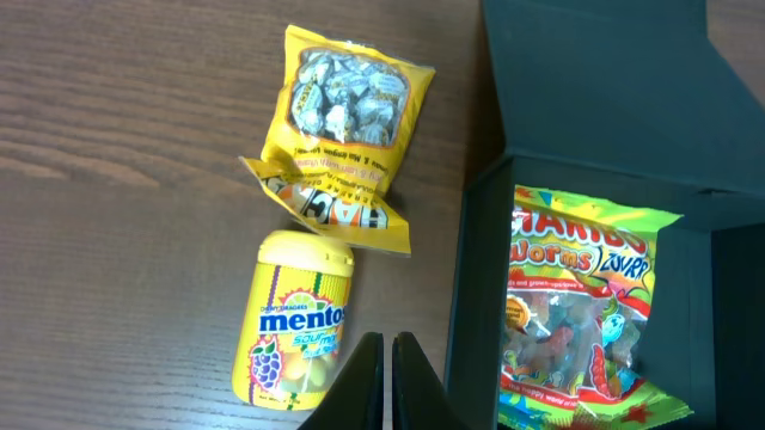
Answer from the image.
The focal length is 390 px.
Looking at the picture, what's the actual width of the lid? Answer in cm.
2.1 cm
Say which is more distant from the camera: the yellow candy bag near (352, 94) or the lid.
The yellow candy bag
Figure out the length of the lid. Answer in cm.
5.2 cm
